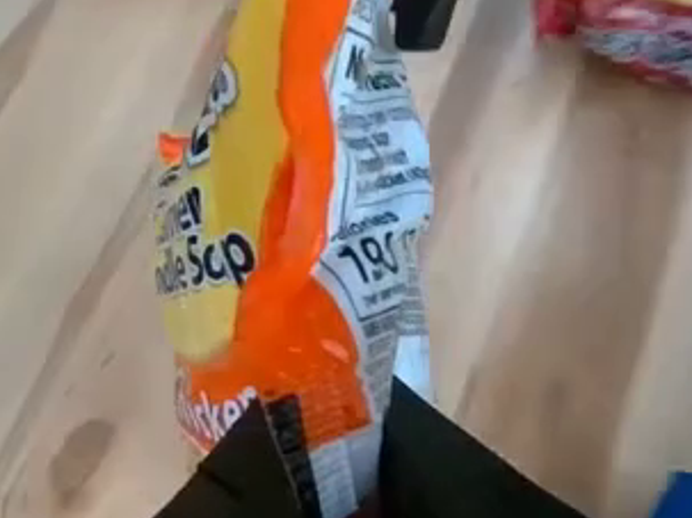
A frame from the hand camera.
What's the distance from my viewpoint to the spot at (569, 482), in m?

Depth: 0.214 m.

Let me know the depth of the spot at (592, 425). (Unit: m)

Roughly 0.220 m from the viewpoint.

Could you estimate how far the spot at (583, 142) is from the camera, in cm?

About 26.2 cm from the camera.

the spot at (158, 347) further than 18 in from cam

Nope

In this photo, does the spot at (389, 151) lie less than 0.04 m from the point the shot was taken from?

Nope

